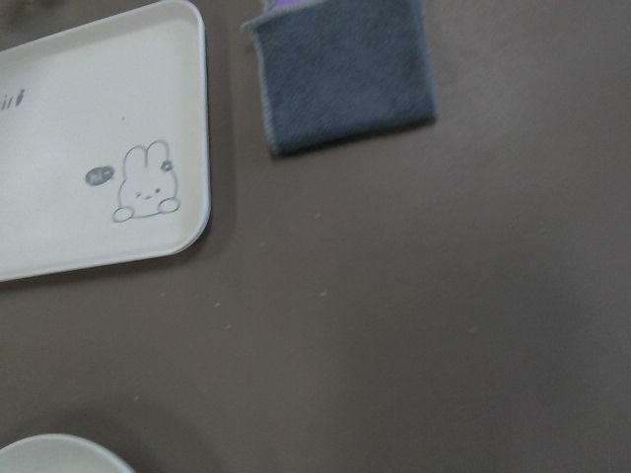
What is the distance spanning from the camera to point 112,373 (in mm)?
338

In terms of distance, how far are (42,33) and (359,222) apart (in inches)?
14.58

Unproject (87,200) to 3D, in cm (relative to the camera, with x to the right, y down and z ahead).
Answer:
(-19.0, -2.9, 37.7)

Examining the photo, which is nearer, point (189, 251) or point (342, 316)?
point (342, 316)

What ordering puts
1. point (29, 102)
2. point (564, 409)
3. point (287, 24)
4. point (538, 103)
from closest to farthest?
1. point (564, 409)
2. point (538, 103)
3. point (287, 24)
4. point (29, 102)

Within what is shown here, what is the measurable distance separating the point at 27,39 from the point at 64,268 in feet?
0.811

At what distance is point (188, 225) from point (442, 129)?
0.197 m

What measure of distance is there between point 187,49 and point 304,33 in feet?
0.346

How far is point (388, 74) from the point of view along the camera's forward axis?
1.064 feet

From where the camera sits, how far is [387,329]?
0.965 ft

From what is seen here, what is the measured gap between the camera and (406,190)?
1.020 feet

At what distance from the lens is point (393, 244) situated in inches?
12.00

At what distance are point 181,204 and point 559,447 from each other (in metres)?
0.296

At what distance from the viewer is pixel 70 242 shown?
0.371 m

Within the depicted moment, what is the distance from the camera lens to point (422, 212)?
30.5 centimetres

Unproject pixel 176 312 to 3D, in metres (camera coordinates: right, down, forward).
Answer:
(-0.103, 0.057, 0.335)

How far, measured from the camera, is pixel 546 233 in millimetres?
282

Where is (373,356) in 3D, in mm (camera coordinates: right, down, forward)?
(36, 78, 293)

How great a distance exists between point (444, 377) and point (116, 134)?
319 millimetres

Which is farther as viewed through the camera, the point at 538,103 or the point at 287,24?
the point at 287,24

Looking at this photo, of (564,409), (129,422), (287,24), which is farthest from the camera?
(287,24)

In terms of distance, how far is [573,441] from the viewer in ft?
0.835

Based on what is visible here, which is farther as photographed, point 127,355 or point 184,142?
point 184,142
